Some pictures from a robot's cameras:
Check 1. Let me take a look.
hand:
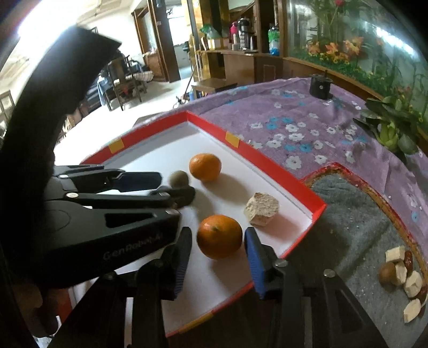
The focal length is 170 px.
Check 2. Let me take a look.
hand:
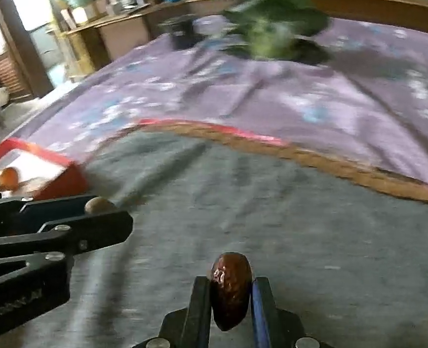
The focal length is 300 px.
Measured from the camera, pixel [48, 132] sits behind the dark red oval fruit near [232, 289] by 13 inches.
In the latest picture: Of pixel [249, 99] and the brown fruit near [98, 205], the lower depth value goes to the brown fruit near [98, 205].
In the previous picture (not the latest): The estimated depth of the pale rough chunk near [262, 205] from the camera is 5 inches.
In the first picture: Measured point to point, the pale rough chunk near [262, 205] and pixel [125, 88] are 128 inches apart.
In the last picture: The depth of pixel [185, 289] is 7 inches.
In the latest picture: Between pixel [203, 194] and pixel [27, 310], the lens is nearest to pixel [27, 310].
